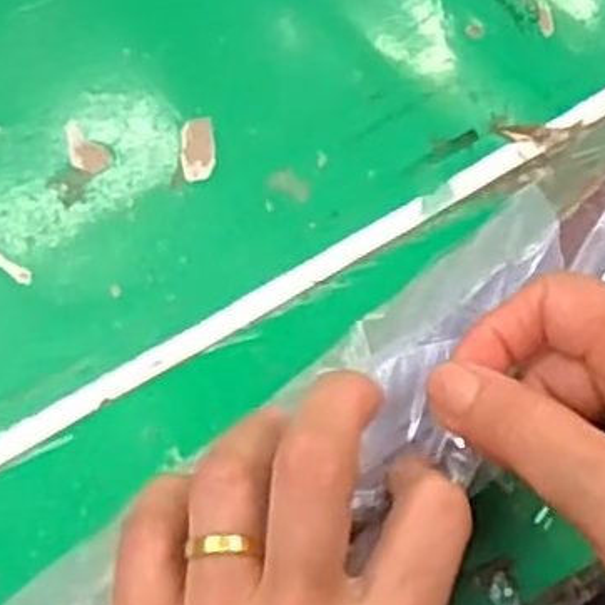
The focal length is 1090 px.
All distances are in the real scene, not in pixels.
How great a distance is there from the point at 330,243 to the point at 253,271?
33mm

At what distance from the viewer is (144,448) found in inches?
16.29

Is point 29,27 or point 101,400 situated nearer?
point 101,400

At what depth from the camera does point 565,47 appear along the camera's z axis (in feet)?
1.50

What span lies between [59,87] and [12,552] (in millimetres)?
192

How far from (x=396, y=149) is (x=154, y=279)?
4.39 inches

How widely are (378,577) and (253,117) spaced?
23.1cm

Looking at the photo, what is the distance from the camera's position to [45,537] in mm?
404

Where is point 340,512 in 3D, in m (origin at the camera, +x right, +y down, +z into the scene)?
(0.009, 0.052, 0.273)

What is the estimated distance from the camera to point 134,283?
43.3 cm

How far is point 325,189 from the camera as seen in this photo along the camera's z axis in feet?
1.45

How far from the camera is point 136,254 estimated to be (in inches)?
17.22

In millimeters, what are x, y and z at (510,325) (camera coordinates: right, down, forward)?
(62, 7, 322)

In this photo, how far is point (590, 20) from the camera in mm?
459

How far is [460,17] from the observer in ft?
1.52

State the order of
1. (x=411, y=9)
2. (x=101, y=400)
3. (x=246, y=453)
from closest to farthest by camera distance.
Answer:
1. (x=246, y=453)
2. (x=101, y=400)
3. (x=411, y=9)

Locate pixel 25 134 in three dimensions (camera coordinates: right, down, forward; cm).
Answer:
(-11.6, -7.1, 45.9)

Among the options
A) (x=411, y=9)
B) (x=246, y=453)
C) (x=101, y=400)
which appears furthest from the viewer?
(x=411, y=9)

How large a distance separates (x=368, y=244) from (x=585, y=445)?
169 mm

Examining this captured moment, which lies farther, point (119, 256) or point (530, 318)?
point (119, 256)

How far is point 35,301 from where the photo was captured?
1.424ft

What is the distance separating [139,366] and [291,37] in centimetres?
15.6

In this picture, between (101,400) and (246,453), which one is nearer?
(246,453)
